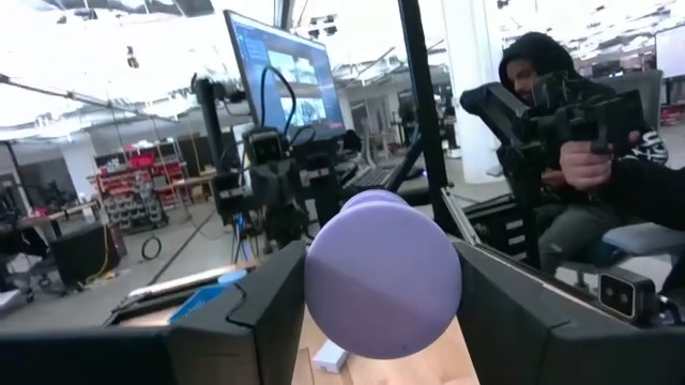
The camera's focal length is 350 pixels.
is the camera less than 6 in away from the lavender round roll seen at (x=381, y=279)
(yes/no)
Answer: yes
Pick the nearer of the point at (x=428, y=237) and the point at (x=488, y=26). Answer in a sentence.
Answer: Looking at the point at (x=428, y=237) and the point at (x=488, y=26), what sits nearer the lens is the point at (x=428, y=237).
Is it the point at (x=280, y=101) or the point at (x=443, y=261) that's closer to the camera? Answer in a sentence.
Answer: Between the point at (x=280, y=101) and the point at (x=443, y=261), the lens is nearest to the point at (x=443, y=261).
Estimate the camera's range to the point at (x=440, y=310). Use inches. Round it. Answer in a sentence.
Answer: Looking through the camera, the point at (x=440, y=310) is about 4 in away.
The point at (x=488, y=26) to the lavender round roll seen at (x=381, y=279), how far (inches)? Round it. Answer in a sentence.
Answer: distance from the point at (x=488, y=26) to the lavender round roll seen at (x=381, y=279) is roughly 140 in
How far back from the lens is the point at (x=262, y=48) (inches)? Round it. Answer in a sentence.
Answer: The point at (x=262, y=48) appears at a camera distance of 41 in.
How far is the point at (x=288, y=169) from where the picture was taken (inches)? Round it. Answer in a sentence.
Answer: The point at (x=288, y=169) appears at a camera distance of 20 in.
